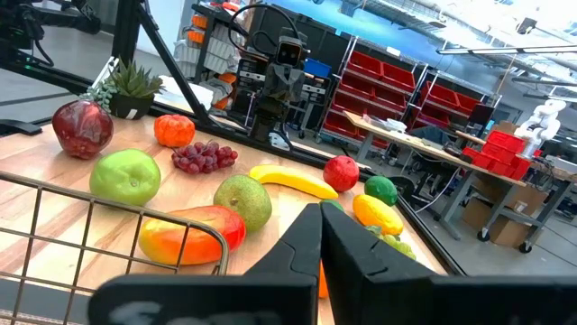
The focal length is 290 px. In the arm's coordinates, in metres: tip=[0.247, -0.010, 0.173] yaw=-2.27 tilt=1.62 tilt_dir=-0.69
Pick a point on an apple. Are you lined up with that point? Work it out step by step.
Apple: at (124, 176)
Spot straight below the gripper: below the image
Error right in the image ≈ -0.169 m
Error up in the image ≈ 0.216 m
Image right, in the arm's axes = (cos(yaw), sin(yaw)) = (cos(-2.27), sin(-2.27)) = (-0.644, -0.765)
Image up, in the arm's axes = (-sin(yaw), cos(yaw)) = (0.765, -0.644)
Move = error right · image right + error up · image up = -0.169 · (-0.644, -0.765) + 0.216 · (0.765, -0.644) = (0.274, -0.010) m
Goal = tip + move = (0.247, -0.010) + (0.274, -0.010) = (0.521, -0.020) m
Length of the move = √(0.274² + (-0.010)²) = 0.274 m
Lined up (within 0.02 m)? 0.274 ≥ 0.02, so no
